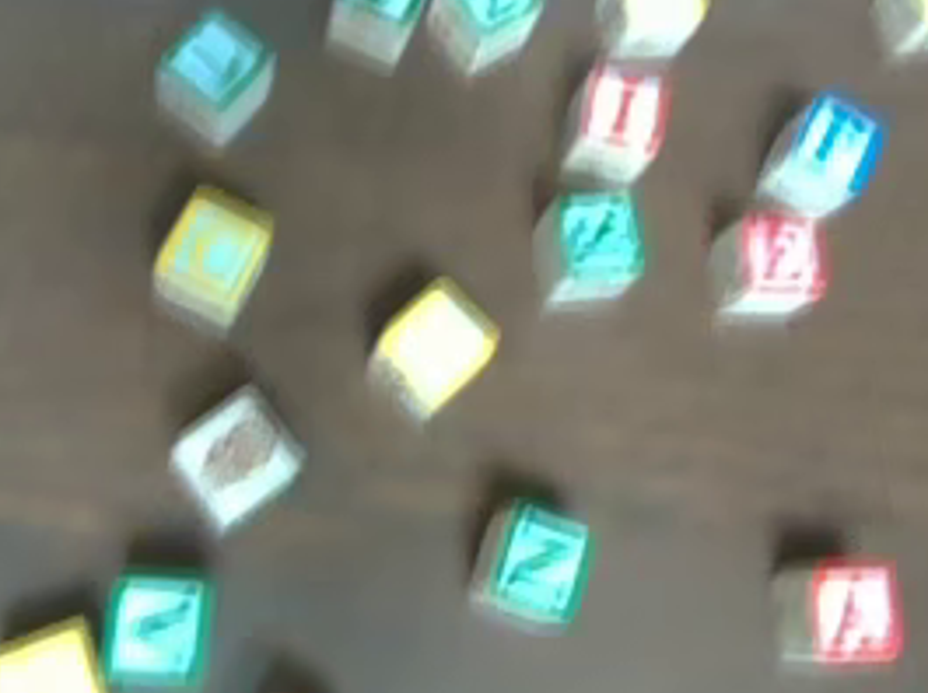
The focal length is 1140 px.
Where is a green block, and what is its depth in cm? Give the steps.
Position in the image: (159, 603)
Edges: (159, 575), (159, 684)
Span in the image = 684 - 575 = 109 px
Actual span ≈ 3.2 cm
Distance = focal length × actual span / span in the image = 1140 × 3.2 / 109 = 33.5 cm
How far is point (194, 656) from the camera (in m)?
0.345
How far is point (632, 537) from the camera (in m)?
0.407
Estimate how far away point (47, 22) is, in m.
0.428
